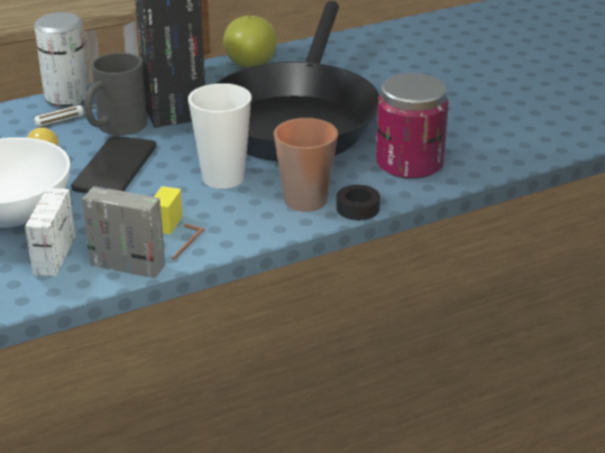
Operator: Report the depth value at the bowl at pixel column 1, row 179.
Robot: About 143 cm.
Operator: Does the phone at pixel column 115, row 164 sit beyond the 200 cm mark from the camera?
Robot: No
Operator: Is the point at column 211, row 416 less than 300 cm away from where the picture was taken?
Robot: Yes
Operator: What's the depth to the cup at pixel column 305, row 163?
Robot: Looks like 135 cm.
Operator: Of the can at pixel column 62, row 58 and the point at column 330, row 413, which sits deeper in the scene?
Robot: The point at column 330, row 413 is the farther one.
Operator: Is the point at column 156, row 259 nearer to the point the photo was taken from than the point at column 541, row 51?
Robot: Yes
